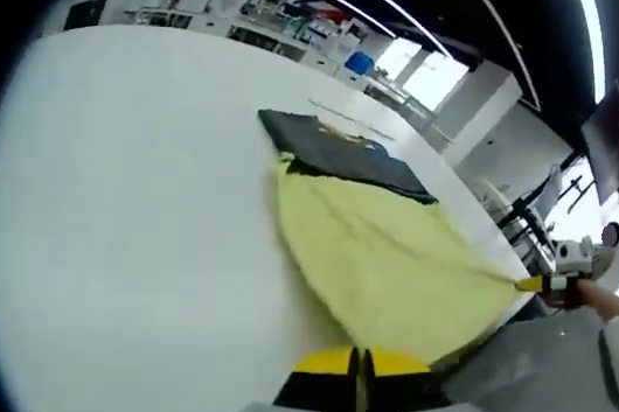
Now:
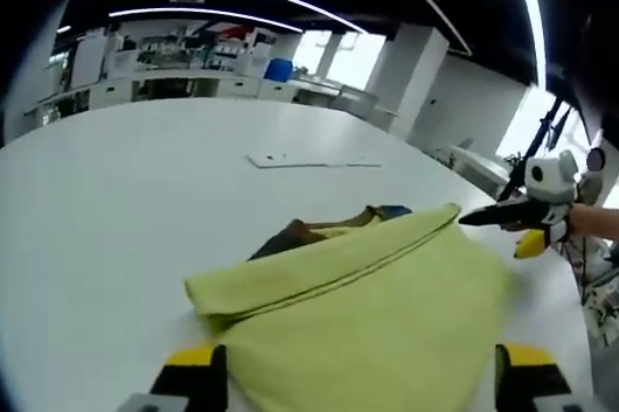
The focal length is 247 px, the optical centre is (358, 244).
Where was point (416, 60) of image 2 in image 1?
[487, 98]
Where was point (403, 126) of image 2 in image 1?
[455, 155]
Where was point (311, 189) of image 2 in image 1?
[336, 121]
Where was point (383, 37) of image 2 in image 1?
[466, 68]
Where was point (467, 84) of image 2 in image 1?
[527, 137]
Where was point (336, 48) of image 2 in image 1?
[421, 63]
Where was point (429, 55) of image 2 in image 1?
[500, 97]
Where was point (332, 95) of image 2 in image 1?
[398, 101]
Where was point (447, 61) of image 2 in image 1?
[516, 109]
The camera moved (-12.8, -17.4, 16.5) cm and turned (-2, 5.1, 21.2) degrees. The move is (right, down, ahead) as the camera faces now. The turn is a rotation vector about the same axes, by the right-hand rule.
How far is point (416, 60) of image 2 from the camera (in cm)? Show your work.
In image 1: (487, 98)
Lens distortion: too large to triangulate
Depth ≈ 341.7 cm
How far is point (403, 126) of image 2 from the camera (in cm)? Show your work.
In image 1: (455, 155)
Lens distortion: too large to triangulate
Depth ≈ 433.8 cm
